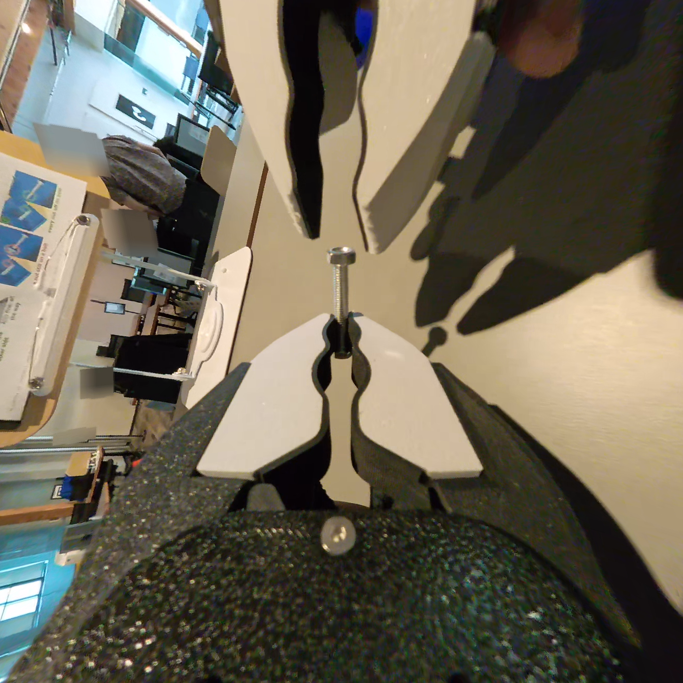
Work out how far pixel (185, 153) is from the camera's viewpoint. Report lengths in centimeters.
Close to 216.2 cm.
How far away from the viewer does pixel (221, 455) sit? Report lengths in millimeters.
It's roughly 67 mm from the lens.
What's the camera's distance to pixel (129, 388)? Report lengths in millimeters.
Its depth is about 2280 mm.
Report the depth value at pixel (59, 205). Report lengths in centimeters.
Roughly 33.3 cm.
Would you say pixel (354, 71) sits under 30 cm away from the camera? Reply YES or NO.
YES
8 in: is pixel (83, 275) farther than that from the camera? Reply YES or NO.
YES
